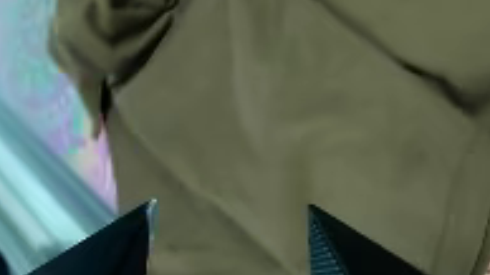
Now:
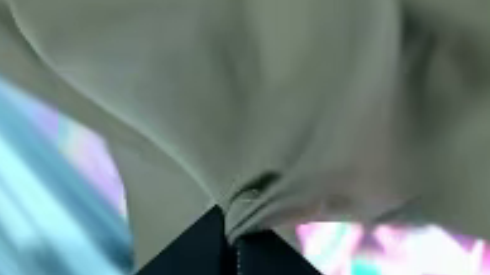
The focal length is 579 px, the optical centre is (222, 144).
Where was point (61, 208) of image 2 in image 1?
[72, 227]
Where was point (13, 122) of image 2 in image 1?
[26, 144]
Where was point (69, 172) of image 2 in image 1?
[78, 193]
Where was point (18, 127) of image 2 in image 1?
[31, 149]
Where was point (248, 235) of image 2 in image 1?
on the gripper
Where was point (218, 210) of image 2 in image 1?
on the gripper
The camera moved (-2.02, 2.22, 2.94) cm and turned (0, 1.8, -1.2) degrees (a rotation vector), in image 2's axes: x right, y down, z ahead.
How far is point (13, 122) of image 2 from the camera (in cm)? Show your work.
Match in image 1: (26, 144)
Lens distortion: small
Corrected for the turn = (26, 144) rotated by (0, -1.8, 1.2) degrees = (6, 140)
Parallax in y = 140 - 122 = 18 px
Pixels from centre = 140 - 144 = -4 px
Depth = (focal length * move down - pixels from centre * move ahead) / parallax = (579 * 2.22 - (-4) * 2.94) / 18 = (1285.38 - (-11.76)) / 18 = 1297.14 / 18 = 72.1 cm
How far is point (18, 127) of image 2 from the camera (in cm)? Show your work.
Match in image 1: (31, 149)
Lens distortion: small
Corrected for the turn = (31, 149) rotated by (0, -1.8, 1.2) degrees = (11, 145)
Parallax in y = 145 - 127 = 18 px
Pixels from centre = 145 - 144 = 1 px
Depth = (focal length * move down - pixels from centre * move ahead) / parallax = (579 * 2.22 - 1 * 2.94) / 18 = (1285.38 - 2.94) / 18 = 1282.44 / 18 = 71.2 cm
